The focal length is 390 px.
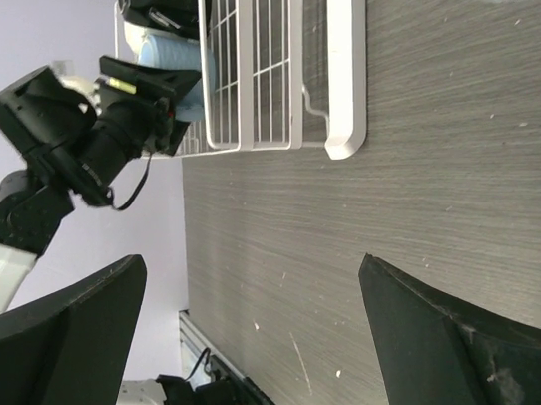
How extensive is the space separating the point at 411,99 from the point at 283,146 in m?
0.124

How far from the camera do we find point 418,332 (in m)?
0.097

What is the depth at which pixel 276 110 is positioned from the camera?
0.502m

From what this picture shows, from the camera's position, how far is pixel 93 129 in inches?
15.86

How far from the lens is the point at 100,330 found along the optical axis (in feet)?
0.345

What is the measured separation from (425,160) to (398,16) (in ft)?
0.400

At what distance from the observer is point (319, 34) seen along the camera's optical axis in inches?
16.50

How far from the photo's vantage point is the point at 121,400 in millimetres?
545

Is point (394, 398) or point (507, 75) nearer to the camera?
point (394, 398)

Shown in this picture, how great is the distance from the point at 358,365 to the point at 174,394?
0.342 metres

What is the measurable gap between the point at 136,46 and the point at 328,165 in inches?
15.35

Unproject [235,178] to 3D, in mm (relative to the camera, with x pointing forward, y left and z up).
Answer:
(620, 56, 38)

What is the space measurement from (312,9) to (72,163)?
295 mm

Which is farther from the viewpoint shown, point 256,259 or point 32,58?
point 32,58

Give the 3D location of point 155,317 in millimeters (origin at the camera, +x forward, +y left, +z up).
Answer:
(907, 273, -273)

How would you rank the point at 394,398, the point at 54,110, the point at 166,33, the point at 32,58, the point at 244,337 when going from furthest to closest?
the point at 32,58, the point at 244,337, the point at 166,33, the point at 54,110, the point at 394,398

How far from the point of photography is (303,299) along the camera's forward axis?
479mm

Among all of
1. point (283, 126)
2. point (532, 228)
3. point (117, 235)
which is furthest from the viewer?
point (117, 235)

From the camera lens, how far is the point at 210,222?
0.723m

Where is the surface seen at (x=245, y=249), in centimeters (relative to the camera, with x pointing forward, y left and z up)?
(60.9, 4.0, -7.4)

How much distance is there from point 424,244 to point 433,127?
0.309ft

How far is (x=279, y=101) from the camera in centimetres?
49.4
